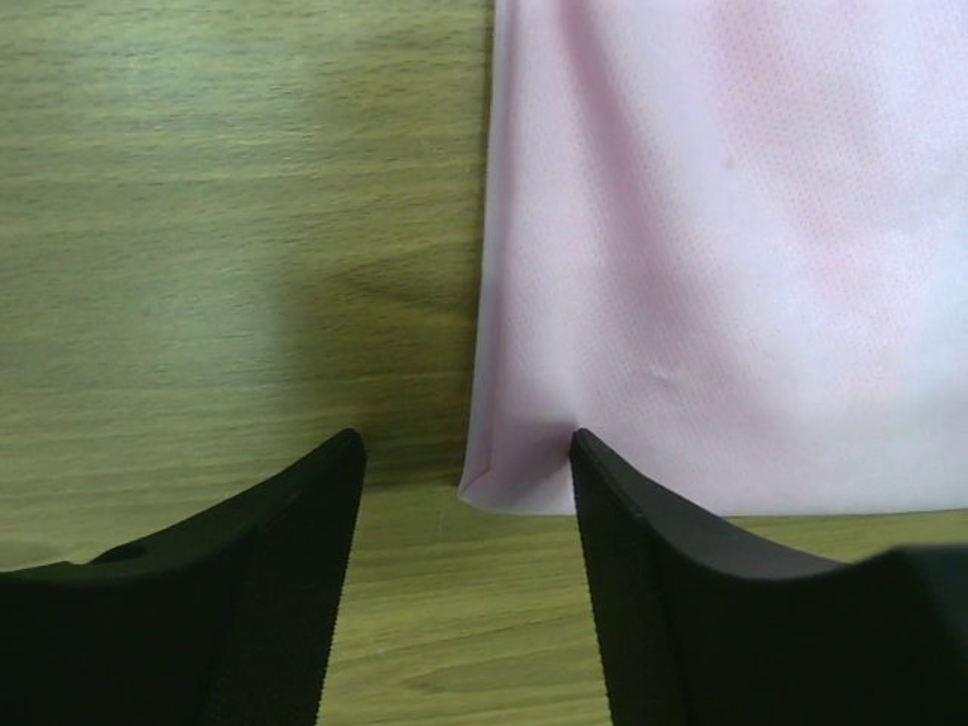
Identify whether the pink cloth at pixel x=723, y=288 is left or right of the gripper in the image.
Right.
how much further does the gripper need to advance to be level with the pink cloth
0.027 m.
